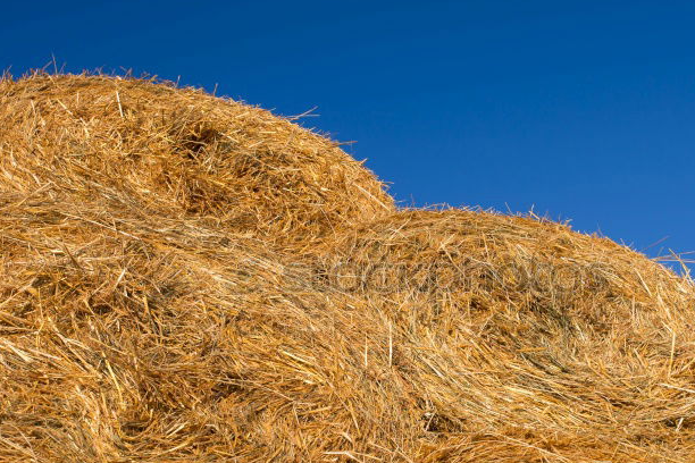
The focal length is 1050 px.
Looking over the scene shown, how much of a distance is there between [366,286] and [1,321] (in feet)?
4.42

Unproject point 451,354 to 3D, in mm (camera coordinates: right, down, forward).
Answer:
(376, 446, 3779)

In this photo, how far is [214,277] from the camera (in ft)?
12.6

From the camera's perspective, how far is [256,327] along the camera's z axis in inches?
144

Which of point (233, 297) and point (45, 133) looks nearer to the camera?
point (233, 297)

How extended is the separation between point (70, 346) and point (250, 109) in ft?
7.80

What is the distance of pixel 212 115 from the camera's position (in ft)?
17.5

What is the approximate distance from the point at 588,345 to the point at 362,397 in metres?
1.13

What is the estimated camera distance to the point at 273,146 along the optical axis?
527 centimetres

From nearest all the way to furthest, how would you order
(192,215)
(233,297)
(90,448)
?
(90,448) < (233,297) < (192,215)

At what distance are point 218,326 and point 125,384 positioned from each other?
43 cm

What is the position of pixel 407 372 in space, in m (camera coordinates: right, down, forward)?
(0.21, 0.49, 3.61)

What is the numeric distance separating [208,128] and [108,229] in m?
1.39

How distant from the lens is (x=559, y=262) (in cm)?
438

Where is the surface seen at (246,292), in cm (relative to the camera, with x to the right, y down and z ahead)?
(-36, 22, 382)

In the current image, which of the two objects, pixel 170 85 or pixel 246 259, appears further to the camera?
pixel 170 85

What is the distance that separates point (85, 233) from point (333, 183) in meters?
1.58

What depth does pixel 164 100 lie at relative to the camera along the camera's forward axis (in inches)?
214

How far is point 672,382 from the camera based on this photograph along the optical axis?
3787 mm

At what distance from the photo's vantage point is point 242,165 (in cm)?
516

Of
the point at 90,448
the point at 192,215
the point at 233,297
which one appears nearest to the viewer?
the point at 90,448

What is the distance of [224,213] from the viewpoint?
4.94 metres
